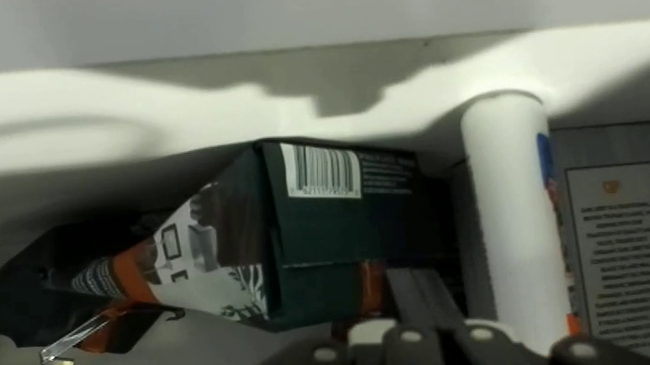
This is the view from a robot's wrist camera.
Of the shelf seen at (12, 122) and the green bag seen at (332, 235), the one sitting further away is the green bag.
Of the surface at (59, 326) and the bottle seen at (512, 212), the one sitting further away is the surface at (59, 326).
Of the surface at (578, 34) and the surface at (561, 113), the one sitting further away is the surface at (561, 113).
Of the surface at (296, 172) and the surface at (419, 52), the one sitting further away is the surface at (296, 172).
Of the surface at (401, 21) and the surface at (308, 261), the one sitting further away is the surface at (308, 261).
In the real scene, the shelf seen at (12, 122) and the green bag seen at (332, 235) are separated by 110 mm, point to point.
